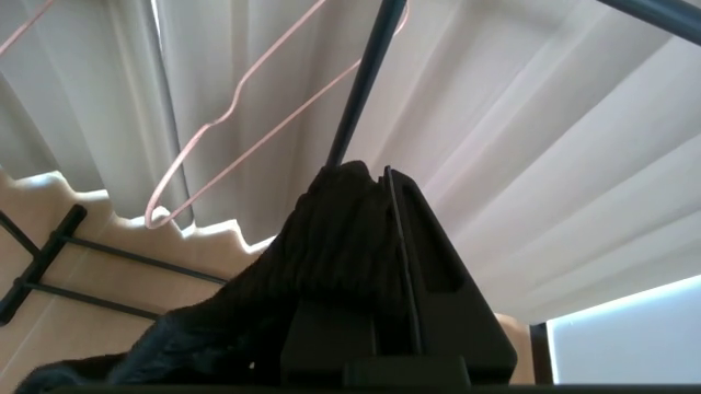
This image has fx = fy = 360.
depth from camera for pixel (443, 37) 59.9cm
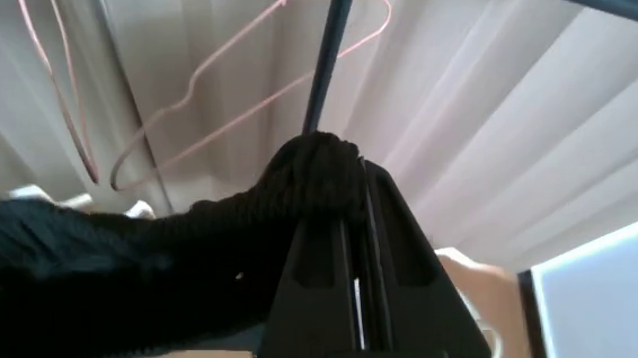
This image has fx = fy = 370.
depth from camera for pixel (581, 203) 104.3cm
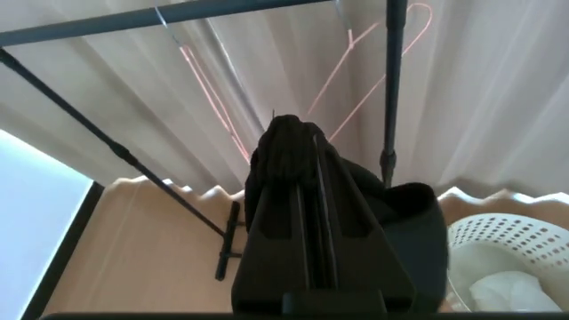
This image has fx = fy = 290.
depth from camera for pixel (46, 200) 162.3cm
